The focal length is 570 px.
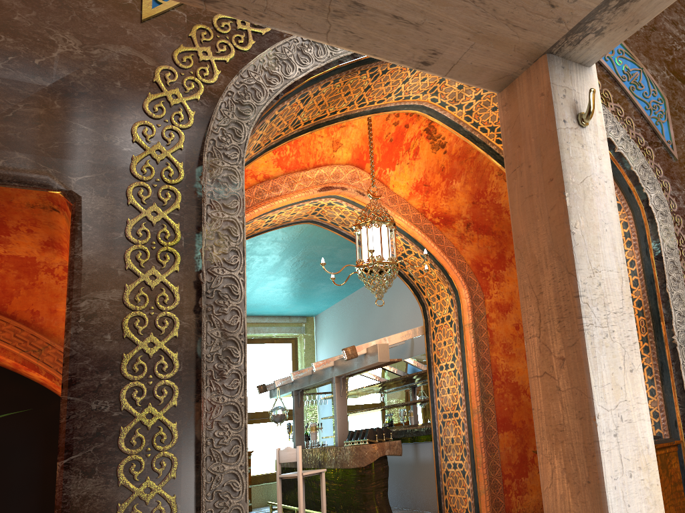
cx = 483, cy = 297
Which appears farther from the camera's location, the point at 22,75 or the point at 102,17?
the point at 102,17

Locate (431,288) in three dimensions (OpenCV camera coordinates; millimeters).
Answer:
(-708, -123, 8367)

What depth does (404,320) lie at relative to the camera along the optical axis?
10556mm

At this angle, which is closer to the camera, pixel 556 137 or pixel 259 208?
pixel 556 137

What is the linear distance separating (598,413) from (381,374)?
997cm

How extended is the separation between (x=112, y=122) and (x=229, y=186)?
0.64 meters

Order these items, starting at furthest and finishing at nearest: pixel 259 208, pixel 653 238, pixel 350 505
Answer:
pixel 350 505 > pixel 259 208 > pixel 653 238

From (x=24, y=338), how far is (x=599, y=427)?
5628mm

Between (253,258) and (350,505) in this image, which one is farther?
(253,258)

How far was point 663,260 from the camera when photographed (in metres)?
5.18

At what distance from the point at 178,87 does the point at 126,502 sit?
86.1 inches

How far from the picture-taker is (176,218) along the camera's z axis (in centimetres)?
301

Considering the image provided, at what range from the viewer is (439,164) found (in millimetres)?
7786

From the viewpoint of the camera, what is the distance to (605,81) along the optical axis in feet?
17.9

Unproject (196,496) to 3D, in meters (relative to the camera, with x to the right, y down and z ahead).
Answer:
(-1.37, 0.97, 2.78)

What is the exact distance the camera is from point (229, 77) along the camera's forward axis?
335cm

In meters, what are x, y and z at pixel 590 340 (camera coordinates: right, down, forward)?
(0.30, 0.12, 1.53)

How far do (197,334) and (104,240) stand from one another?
0.63 meters

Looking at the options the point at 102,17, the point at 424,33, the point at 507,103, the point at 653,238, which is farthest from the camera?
the point at 653,238

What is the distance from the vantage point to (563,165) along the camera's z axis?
5.34ft

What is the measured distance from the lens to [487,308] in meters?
8.08

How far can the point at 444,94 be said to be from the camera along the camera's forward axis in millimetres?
5247

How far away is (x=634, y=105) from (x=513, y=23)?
4.48 meters
